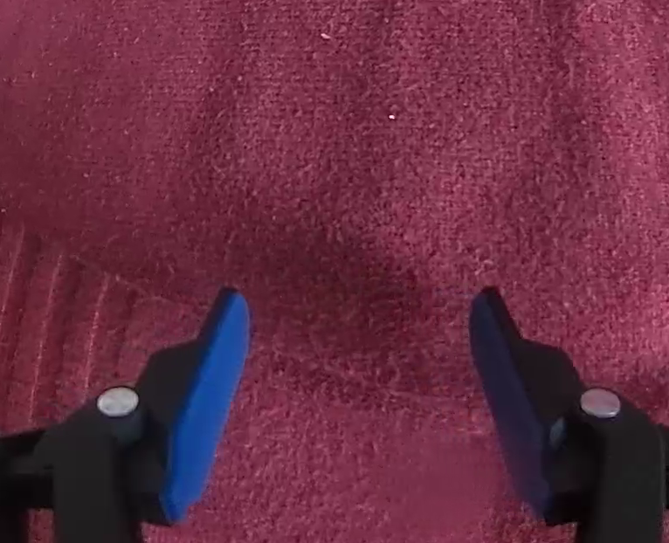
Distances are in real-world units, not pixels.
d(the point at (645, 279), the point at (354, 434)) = 9.1 centimeters.
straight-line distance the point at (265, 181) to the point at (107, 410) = 9.6 centimeters.
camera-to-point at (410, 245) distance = 14.6 centimeters.
